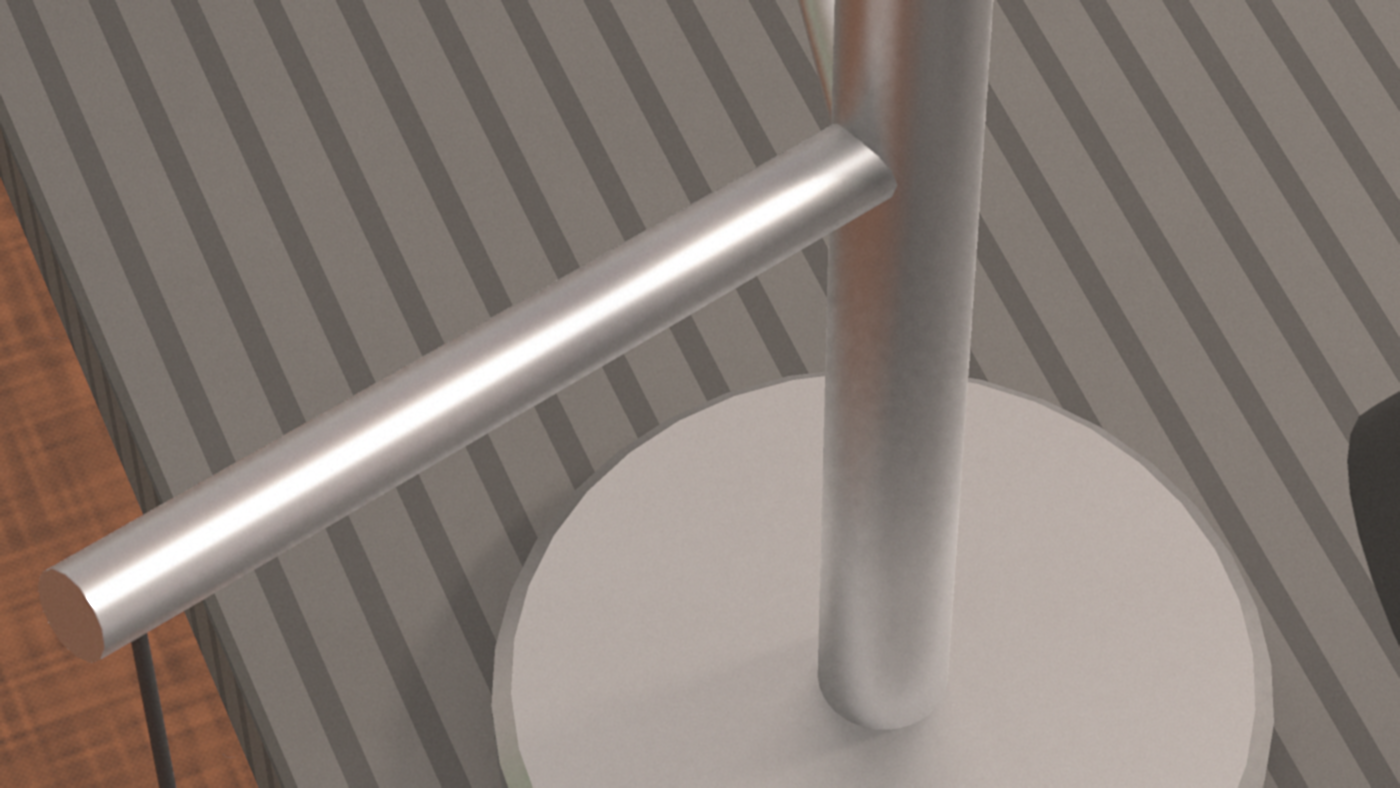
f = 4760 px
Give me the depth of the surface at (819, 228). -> The z-distance from the camera to the surface at (819, 228) is 23.1 inches.
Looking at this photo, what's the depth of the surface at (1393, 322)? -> The distance from the camera to the surface at (1393, 322) comes out to 30.0 inches.
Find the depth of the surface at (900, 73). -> The surface at (900, 73) appears at a camera distance of 22.7 inches.
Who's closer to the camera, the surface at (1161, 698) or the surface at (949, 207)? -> The nearer to the camera, of the surface at (1161, 698) and the surface at (949, 207), is the surface at (949, 207).
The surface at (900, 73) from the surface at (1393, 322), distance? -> The real-world distance between the surface at (900, 73) and the surface at (1393, 322) is approximately 8.1 inches.
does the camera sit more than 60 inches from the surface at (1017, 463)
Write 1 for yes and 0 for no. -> 0
